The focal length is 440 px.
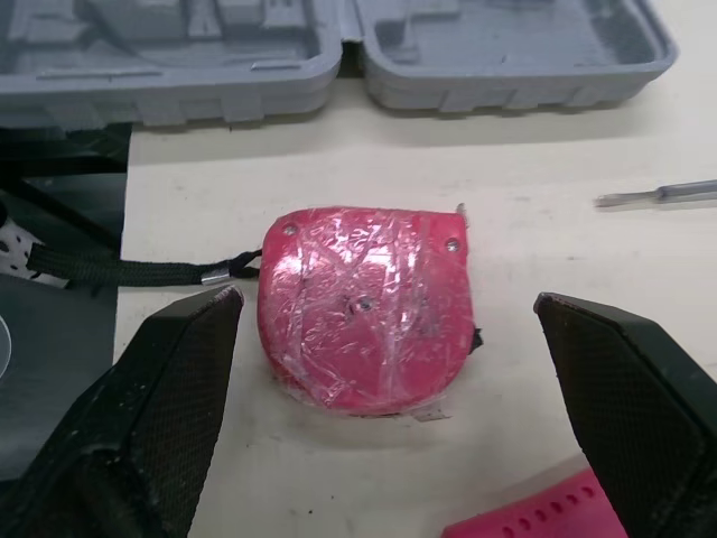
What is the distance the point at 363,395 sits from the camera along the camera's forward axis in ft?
0.336

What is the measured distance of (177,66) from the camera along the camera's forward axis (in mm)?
153

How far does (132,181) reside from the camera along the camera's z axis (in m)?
0.140

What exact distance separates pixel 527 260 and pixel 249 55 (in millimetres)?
120

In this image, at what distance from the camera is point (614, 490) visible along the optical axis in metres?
0.073

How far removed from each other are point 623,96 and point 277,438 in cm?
17.3

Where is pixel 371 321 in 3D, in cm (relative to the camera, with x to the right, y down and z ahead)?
(0.3, 1.2, 10.7)

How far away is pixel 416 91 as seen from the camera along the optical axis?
0.148 m

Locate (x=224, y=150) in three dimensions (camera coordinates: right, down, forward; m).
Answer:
(-0.045, -0.041, 0.148)

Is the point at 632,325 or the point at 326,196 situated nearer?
the point at 632,325

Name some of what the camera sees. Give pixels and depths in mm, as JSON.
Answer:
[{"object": "red tape measure", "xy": [364, 304], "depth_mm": 108}]

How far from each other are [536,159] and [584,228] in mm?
31

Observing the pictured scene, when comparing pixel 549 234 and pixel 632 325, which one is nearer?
pixel 632 325

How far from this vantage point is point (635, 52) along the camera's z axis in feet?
0.560

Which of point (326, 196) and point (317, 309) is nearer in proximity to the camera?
point (317, 309)

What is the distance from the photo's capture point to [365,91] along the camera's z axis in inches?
6.40

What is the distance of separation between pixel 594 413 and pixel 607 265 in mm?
84

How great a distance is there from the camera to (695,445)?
0.185 ft
